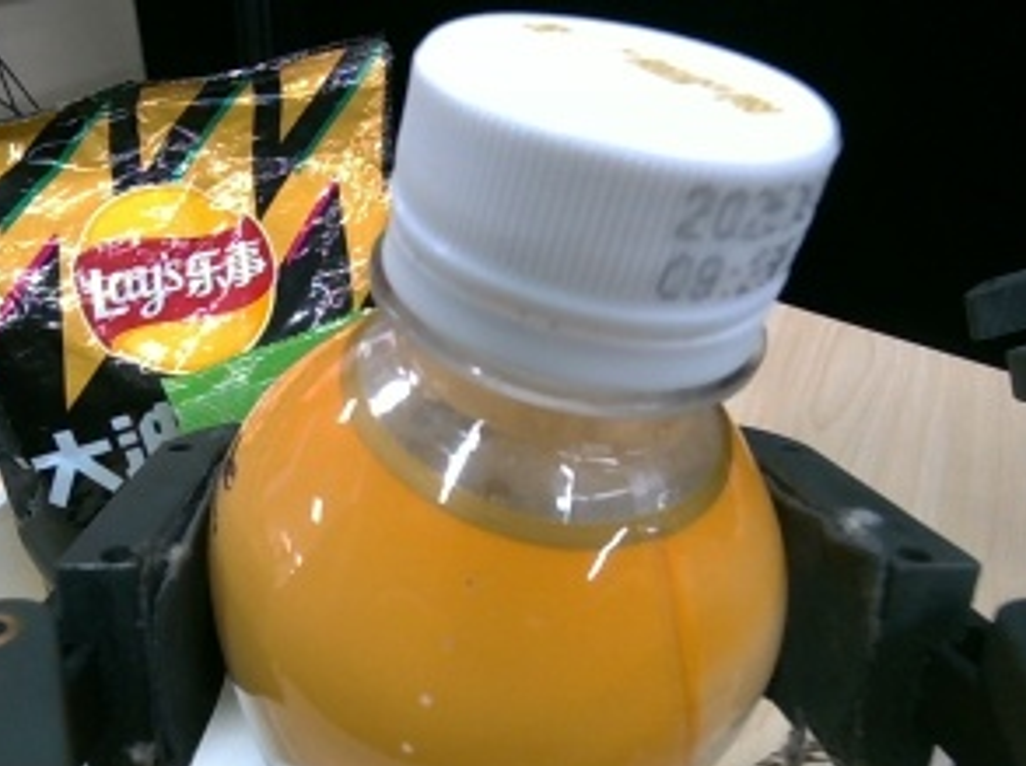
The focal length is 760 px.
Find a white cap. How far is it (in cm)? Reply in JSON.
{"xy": [618, 152], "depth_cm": 4.9}
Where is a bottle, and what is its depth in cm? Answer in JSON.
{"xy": [498, 561], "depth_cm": 6.5}
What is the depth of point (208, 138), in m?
0.227
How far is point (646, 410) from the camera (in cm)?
6.1
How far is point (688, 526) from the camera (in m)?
0.068
